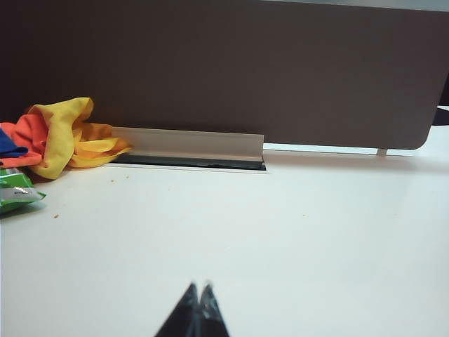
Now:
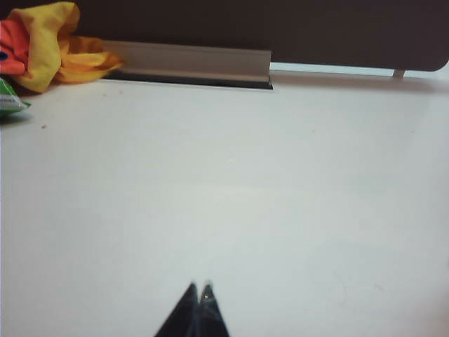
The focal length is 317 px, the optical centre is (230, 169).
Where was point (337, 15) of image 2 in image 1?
[321, 104]
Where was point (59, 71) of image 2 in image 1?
[71, 158]
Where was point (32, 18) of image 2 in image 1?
[51, 114]
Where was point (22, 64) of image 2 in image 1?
[40, 155]
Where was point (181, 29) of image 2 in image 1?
[183, 116]
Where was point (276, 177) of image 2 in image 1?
[269, 266]
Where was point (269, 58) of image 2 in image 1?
[262, 141]
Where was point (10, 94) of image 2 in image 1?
[28, 186]
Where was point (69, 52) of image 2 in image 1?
[81, 139]
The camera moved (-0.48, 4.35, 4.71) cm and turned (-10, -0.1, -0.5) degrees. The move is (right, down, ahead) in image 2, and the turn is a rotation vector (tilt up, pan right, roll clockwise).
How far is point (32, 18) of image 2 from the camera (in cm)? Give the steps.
Match in image 1: (51, 114)
Lens distortion: small
Corrected for the turn = (51, 114) rotated by (10, 0.1, 0.5) degrees = (44, 53)
Parallax in y = 53 − 18 = 35 px
Pixels from centre = 53 − 169 = -116 px
Depth = (focal length × move down − pixels from centre × move ahead) ÷ parallax = (317 × 4.35 − (-116) × 4.71) ÷ 35 = (1378.95 − (-546.36)) ÷ 35 = 1925.31 ÷ 35 = 55.0 cm
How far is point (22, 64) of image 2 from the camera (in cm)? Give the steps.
Match in image 1: (40, 155)
Lens distortion: small
Corrected for the turn = (40, 155) rotated by (10, 0.1, 0.5) degrees = (37, 97)
Parallax in y = 97 − 64 = 33 px
Pixels from centre = 97 − 169 = -72 px
Depth = (focal length × move down − pixels from centre × move ahead) ÷ parallax = (317 × 4.35 − (-72) × 4.71) ÷ 33 = (1378.95 − (-339.12)) ÷ 33 = 1718.07 ÷ 33 = 52.1 cm
